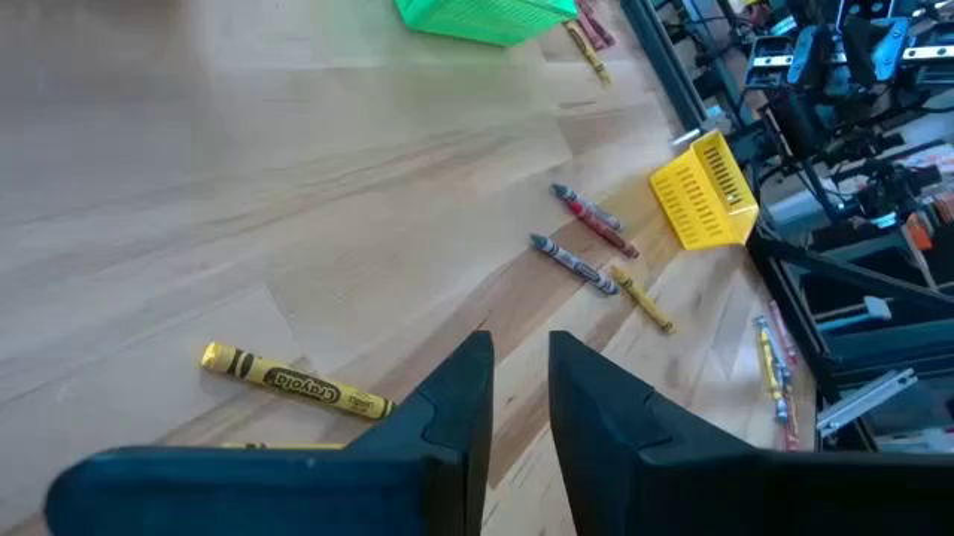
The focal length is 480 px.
Does the greyish crayon at pixel [544, 244] fall short of being as far from the camera as the yellow crayon at pixel [227, 359]?
(A) no (B) yes
A
To place a cup beside the red crayon at pixel [577, 209] on the side away from the yellow crayon at pixel [227, 359], should it go right or left of the red crayon at pixel [577, 209] in the image?
(A) left (B) right
B
After mirroring the image left-to-right, which would appear higher, the yellow crayon at pixel [227, 359] or the red crayon at pixel [577, 209]?
(A) the yellow crayon (B) the red crayon
B
If you read the image row by row starting at the bottom edge, which of the yellow crayon at pixel [227, 359] or the greyish crayon at pixel [544, 244] comes up first?
(A) the greyish crayon (B) the yellow crayon
B
Would the red crayon at pixel [577, 209] need a longer hook than the yellow crayon at pixel [227, 359] to pull it in to the camera?
(A) no (B) yes
B
To separate the greyish crayon at pixel [544, 244] from the yellow crayon at pixel [227, 359] by inserting the gripper between them, on which side of the greyish crayon at pixel [544, 244] does it enter in the image, left or right?
(A) left (B) right
A
